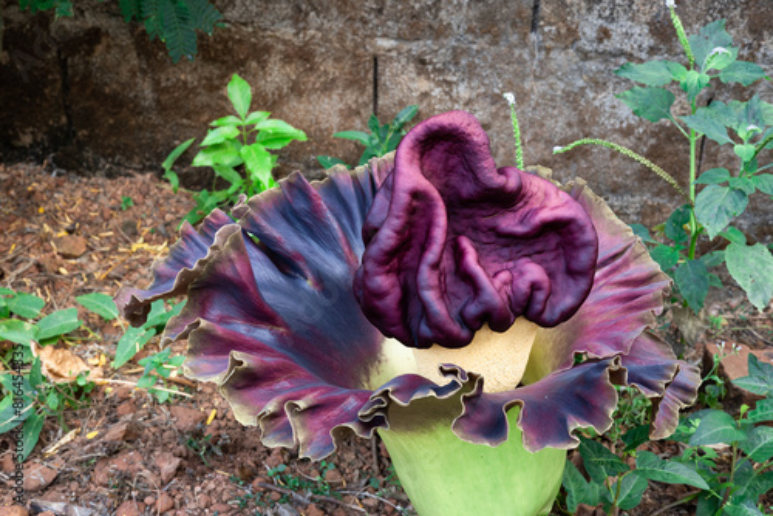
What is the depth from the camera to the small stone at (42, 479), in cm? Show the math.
Edge pixels: (22, 477), (56, 477)
Real size across the line of sight ~ 9.8 cm
Size in the image = 56 - 22 = 34 px
Focal length ~ 740 px
Distance = focal length * real size / size in the image = 740 * 9.8 / 34 = 213.3 cm
